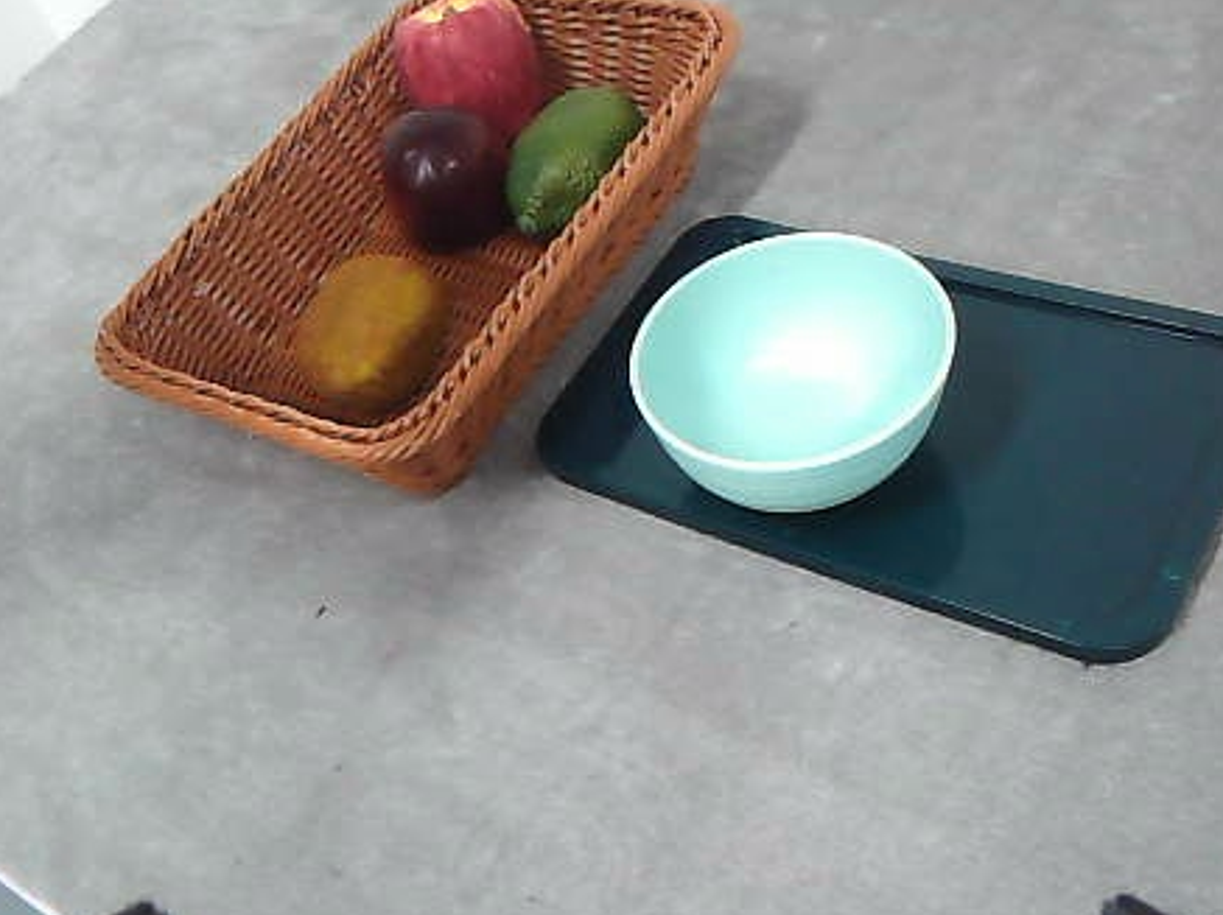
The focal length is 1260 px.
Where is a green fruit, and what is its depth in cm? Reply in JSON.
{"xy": [569, 146], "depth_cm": 56.1}
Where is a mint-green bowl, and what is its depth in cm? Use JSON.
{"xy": [793, 365], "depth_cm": 51.4}
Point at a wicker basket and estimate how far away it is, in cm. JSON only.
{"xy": [250, 264], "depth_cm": 59.8}
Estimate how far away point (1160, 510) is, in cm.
45.5
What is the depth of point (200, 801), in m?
0.484
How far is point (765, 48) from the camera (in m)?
0.665
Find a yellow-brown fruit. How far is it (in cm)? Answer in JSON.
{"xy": [373, 328], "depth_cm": 53.0}
